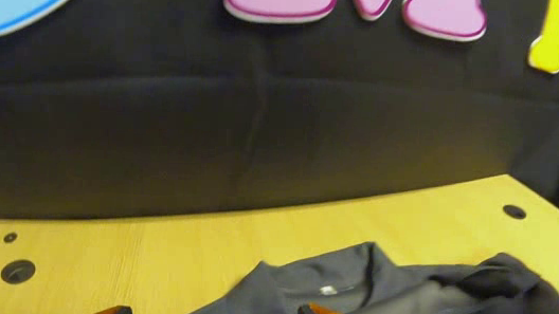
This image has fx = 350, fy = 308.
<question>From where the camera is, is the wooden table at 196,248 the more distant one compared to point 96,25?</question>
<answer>yes</answer>
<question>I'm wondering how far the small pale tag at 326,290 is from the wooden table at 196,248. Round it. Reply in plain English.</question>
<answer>~7 in</answer>
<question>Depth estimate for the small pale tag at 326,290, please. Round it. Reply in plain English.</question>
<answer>Around 15 in.</answer>
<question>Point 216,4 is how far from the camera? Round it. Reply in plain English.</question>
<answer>It's roughly 12 in from the lens.</answer>
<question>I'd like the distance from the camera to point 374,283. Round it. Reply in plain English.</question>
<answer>I'd estimate 15 in.</answer>
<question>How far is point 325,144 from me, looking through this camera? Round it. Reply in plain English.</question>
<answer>I'd estimate 18 in.</answer>
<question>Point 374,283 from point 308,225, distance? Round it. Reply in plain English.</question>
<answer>About 6 in apart.</answer>
